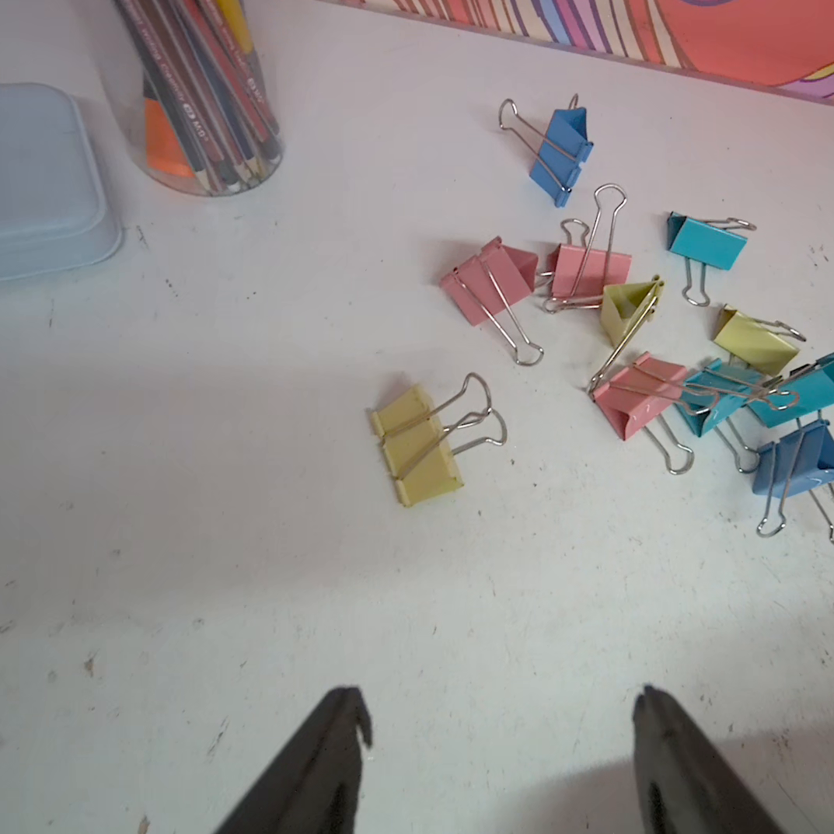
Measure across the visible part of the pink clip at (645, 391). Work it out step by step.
Real size ~ 3.4 cm
Edge pixels: (626, 367), (661, 411)
Apparent size = sqrt((661 - 626)**2 + (411 - 367)**2) = 56 px
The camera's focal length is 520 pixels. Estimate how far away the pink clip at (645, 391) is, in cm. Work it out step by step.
Distance = focal length * real size / apparent size = 520 * 3.4 / 56 = 31.6 cm
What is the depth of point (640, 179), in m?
0.41
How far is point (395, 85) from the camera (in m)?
0.38
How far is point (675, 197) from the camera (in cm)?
41.6
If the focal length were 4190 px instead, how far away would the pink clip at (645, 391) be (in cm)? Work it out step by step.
Distance = focal length * real size / apparent size = 4190 * 3.4 / 56 = 254.4 cm
